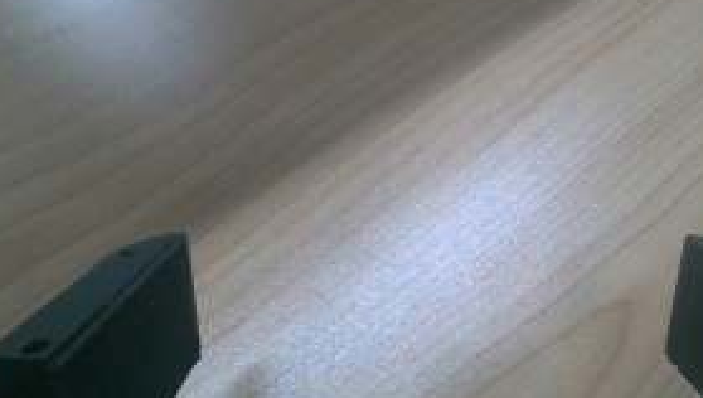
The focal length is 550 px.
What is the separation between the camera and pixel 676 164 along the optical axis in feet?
0.478

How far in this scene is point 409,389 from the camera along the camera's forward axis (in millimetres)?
114

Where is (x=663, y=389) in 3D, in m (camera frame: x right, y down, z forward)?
(0.067, 0.041, 0.111)

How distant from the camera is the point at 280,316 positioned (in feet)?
0.410

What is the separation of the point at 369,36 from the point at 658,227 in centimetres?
10.4

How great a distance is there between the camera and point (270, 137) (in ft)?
0.512

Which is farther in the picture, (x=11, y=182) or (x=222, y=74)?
(x=222, y=74)

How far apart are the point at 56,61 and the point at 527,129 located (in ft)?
0.475

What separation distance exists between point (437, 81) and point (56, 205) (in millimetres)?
110

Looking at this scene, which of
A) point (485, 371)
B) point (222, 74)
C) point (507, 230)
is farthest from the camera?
point (222, 74)

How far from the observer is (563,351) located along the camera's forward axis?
117 millimetres

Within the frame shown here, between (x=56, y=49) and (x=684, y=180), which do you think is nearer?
(x=684, y=180)

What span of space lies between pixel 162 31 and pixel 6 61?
4.7cm

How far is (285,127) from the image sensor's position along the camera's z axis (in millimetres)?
158

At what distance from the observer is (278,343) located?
121 mm

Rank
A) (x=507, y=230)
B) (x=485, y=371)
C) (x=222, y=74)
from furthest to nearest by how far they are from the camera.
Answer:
(x=222, y=74)
(x=507, y=230)
(x=485, y=371)

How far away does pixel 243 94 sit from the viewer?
166 millimetres

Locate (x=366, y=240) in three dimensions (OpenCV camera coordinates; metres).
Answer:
(0.004, 0.010, 0.136)

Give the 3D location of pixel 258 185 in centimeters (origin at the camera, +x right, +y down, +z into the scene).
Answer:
(-2.4, -0.4, 14.7)

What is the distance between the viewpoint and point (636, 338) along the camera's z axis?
118 millimetres

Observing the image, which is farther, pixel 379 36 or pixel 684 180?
pixel 379 36

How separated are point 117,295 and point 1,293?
76 mm

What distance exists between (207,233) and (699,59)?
6.27 inches
